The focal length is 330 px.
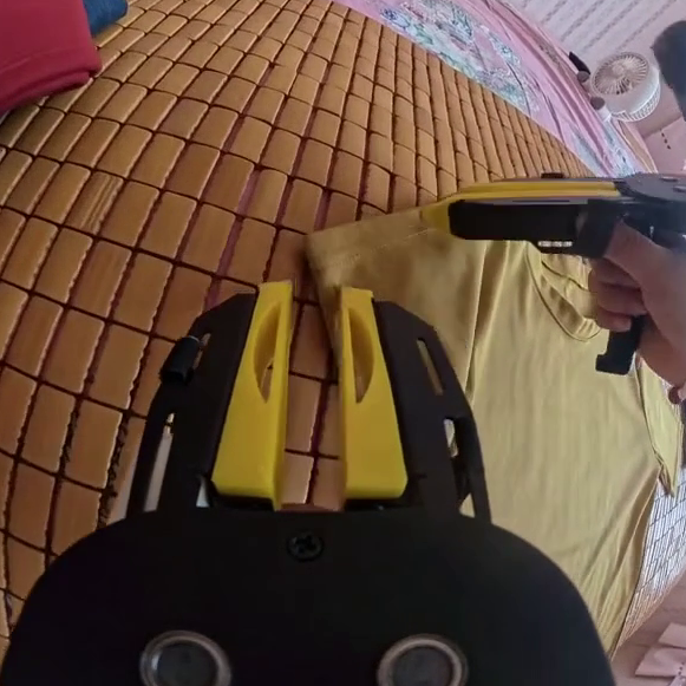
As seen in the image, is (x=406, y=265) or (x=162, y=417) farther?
(x=406, y=265)

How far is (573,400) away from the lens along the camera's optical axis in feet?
0.946

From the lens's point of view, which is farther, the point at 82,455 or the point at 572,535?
the point at 572,535

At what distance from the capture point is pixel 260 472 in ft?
0.220

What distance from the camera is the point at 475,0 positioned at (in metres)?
0.556

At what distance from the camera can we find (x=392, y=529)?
0.055m

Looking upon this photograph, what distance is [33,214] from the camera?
12.9 centimetres

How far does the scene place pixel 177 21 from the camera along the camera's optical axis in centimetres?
18.5

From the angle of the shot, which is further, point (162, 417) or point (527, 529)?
point (527, 529)

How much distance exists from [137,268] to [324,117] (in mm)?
185

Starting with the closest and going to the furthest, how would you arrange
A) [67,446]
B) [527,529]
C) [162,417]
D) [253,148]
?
[162,417] < [67,446] < [253,148] < [527,529]

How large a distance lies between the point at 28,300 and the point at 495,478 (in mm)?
319

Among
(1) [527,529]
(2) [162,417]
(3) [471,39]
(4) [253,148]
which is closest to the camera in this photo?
(2) [162,417]

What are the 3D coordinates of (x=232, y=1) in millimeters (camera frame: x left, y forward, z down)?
(114, 214, -353)

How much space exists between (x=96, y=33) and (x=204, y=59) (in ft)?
0.359

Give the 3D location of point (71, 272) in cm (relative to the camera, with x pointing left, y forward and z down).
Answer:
(14.4, 13.8, -3.2)

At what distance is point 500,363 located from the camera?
0.824 feet

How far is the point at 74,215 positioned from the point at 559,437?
40.6 centimetres

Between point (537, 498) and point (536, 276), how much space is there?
0.662ft

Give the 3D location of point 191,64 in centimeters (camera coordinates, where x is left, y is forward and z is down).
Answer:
(12.0, 18.4, -21.6)

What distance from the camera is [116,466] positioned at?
135mm

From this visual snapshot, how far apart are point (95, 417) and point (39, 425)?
3.2 cm

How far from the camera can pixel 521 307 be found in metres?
0.276
